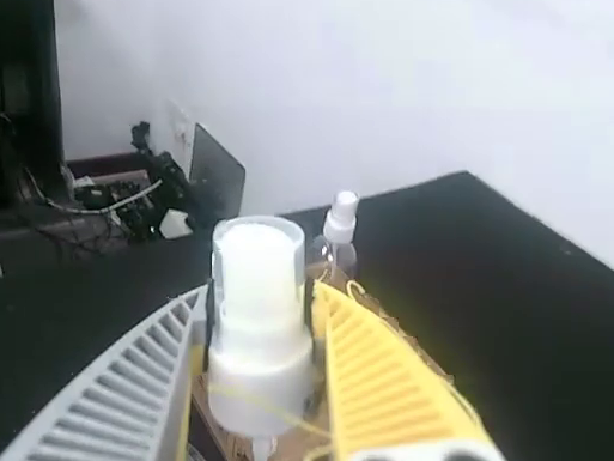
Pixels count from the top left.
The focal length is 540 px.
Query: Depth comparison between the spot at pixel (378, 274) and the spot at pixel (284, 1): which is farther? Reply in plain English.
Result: It would be the spot at pixel (284, 1).
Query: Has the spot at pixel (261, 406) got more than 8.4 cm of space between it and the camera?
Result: Yes.
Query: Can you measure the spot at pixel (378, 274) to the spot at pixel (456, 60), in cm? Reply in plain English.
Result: 34.3 cm or so.
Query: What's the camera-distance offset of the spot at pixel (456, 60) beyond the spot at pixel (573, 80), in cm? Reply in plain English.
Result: By about 11.6 cm.
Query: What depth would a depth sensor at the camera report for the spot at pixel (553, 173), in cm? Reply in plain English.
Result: I'd say 67.8 cm.
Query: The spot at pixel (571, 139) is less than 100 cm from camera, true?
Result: Yes.
